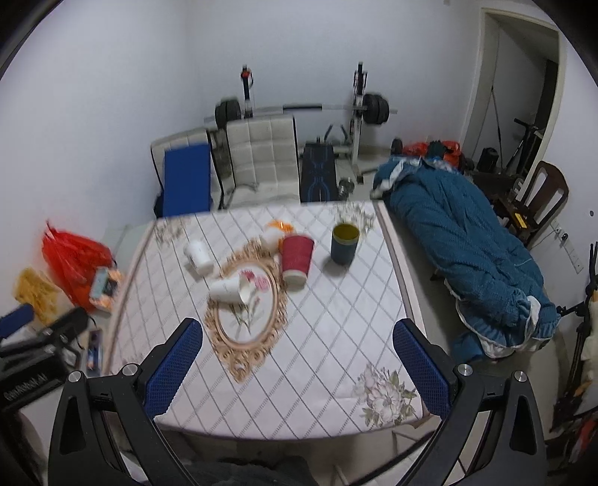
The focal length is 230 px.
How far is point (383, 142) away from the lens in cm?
237.2

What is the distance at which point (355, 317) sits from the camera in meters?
0.550

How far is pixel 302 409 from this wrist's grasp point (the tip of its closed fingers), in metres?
0.419

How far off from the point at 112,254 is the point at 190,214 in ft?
1.777

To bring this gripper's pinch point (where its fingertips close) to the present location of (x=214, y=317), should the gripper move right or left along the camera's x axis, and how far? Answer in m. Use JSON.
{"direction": "left", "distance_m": 0.217}

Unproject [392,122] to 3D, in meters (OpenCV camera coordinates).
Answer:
(1.078, -1.471, 2.144)

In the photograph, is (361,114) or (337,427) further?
(361,114)

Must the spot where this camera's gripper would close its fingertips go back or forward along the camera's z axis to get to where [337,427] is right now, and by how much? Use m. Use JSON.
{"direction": "forward", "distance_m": 0.258}

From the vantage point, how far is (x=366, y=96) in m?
1.701

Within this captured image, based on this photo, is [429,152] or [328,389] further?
[429,152]

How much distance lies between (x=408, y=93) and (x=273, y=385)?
2739mm

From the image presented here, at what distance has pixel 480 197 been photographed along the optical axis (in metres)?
1.319

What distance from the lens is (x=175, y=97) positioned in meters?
1.307

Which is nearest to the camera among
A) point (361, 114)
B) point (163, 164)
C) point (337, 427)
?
point (337, 427)

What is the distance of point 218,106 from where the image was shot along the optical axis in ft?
5.521

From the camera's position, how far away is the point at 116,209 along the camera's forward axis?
907 mm

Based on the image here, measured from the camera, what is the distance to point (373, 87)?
1815 mm

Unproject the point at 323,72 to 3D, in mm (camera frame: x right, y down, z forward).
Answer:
(253, -1724, 1701)

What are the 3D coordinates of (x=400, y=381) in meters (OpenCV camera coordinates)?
(0.241, 0.298, 0.439)

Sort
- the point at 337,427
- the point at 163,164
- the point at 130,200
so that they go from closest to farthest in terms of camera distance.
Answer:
the point at 337,427 → the point at 130,200 → the point at 163,164

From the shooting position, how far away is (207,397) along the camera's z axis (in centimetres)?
43.0

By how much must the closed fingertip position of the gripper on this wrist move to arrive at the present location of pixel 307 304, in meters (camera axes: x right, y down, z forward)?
(0.025, 0.094, 0.451)

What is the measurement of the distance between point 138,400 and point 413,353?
0.106 m

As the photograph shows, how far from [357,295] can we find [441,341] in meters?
1.039

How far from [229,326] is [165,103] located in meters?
1.608

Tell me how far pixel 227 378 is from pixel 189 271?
0.348 meters

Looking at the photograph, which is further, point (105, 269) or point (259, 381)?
point (105, 269)
